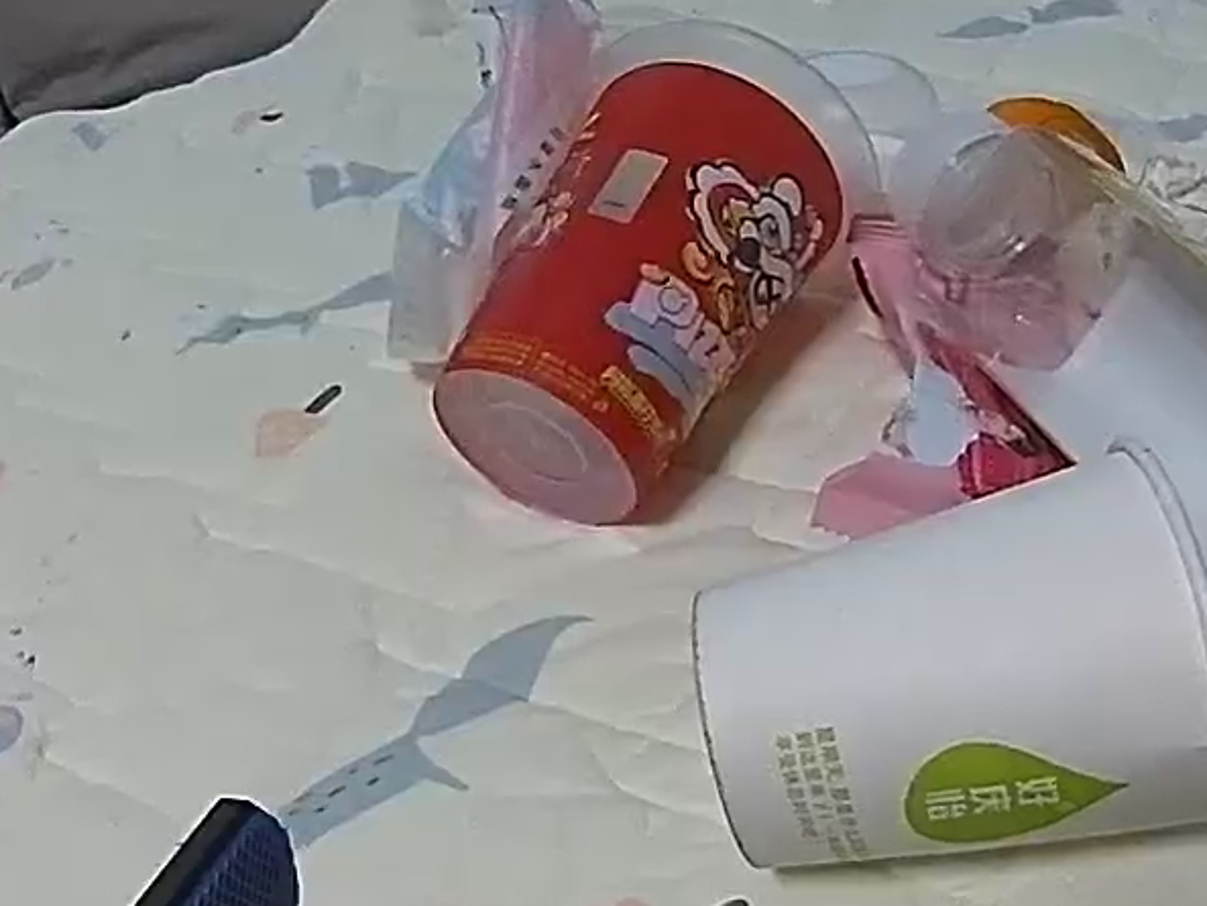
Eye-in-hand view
Query: Moving the white paper cup at (1002, 666) horizontally to reach the red printed cup at (719, 159): right or left?
a) right
b) left
Result: b
Query: Would you say the red printed cup at (719, 159) is narrower than 1.1 inches?
a) No
b) Yes
Result: a
Query: To reach the white paper cup at (1002, 666), which is stationary, would the red printed cup at (719, 159) move closer to the camera or farther from the camera?
a) farther
b) closer
Result: b
Query: For reaching the white paper cup at (1002, 666), does the red printed cup at (719, 159) go up or down in the picture?
a) down
b) up
Result: a
